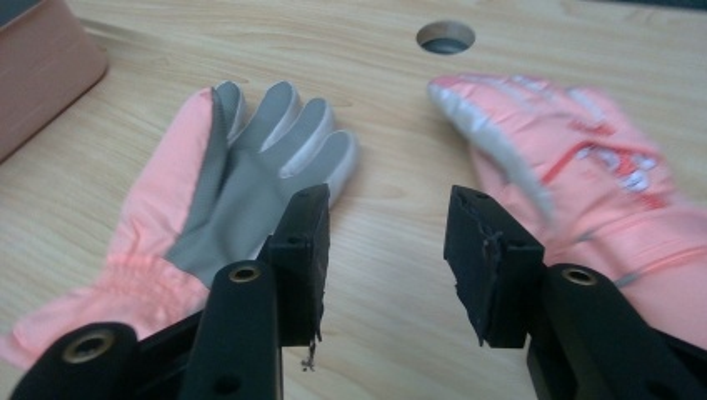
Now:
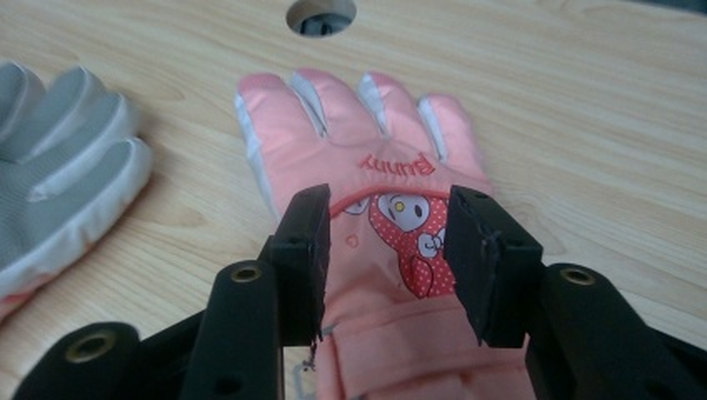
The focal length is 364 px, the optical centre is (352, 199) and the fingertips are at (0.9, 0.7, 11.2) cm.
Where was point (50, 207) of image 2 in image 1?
[296, 181]
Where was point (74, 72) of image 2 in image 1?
[280, 85]
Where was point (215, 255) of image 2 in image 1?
[423, 217]
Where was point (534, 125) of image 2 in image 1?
[654, 108]
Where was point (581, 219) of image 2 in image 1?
out of view
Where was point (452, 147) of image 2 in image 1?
[613, 119]
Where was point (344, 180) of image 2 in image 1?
[564, 137]
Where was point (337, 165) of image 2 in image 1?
[555, 127]
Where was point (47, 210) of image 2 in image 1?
[295, 184]
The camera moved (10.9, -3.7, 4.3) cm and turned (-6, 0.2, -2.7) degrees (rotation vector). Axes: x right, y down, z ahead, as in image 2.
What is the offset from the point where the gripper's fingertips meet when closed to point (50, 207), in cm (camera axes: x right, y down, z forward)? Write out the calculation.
In image 1: (296, 181)
Lens distortion: small
With the camera's turn undone = (296, 181) rotated by (6, -0.2, 2.7) degrees = (296, 140)
Parallax in x = 296 - 50 = 246 px
Pixels from centre = 296 - 352 = -56 px
Depth = (focal length × move right - pixels from centre × move ahead) / parallax = (364 × 10.9 - (-56) × 4.3) / 246 = (3967.6 - (-240.8)) / 246 = 4208.4 / 246 = 17.1 cm
Right of the camera ≈ -14.4 cm
Down from the camera ≈ 0.4 cm
From the fingertips = (right, down, depth) - fingertips = (-14.4, 0.4, 17.1) - (0.9, 0.7, 11.2) = (-15.3, -0.3, 5.9) cm
Between the fingers? no
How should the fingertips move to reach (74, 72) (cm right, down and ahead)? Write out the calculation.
In image 1: (280, 85)
Lens distortion: small
With the camera's turn undone = (280, 85) rotated by (6, -0.2, 2.7) degrees = (282, 38)
Parallax in x = 282 - 74 = 208 px
Pixels from centre = 282 - 352 = -70 px
Depth = (focal length × move right - pixels from centre × move ahead) / parallax = (364 × 10.9 - (-70) × 4.3) / 208 = (3967.6 - (-301)) / 208 = 4268.6 / 208 = 20.5 cm
Right of the camera ≈ -15.9 cm
Down from the camera ≈ -7.3 cm
From the fingertips = (right, down, depth) - fingertips = (-15.9, -7.3, 20.5) - (0.9, 0.7, 11.2) = (-16.8, -8.0, 9.3) cm
Between the fingers? no
